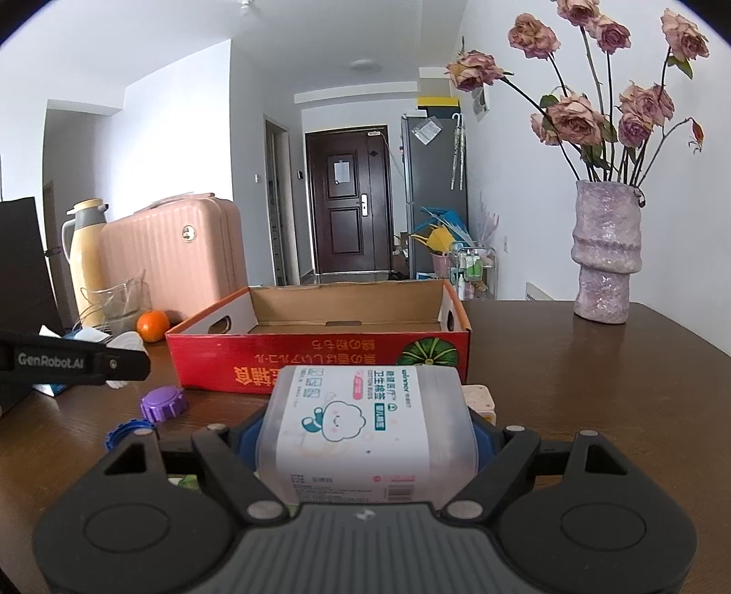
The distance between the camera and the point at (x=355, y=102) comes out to 401 cm.
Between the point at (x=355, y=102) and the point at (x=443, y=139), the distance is 219 cm.
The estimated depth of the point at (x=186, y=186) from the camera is 254 cm.
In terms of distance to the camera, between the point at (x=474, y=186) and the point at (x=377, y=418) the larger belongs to the point at (x=474, y=186).
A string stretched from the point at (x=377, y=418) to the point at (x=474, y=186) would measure 278 cm.
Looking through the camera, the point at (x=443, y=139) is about 265 cm away.
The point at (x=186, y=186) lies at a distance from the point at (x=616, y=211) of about 313 cm.
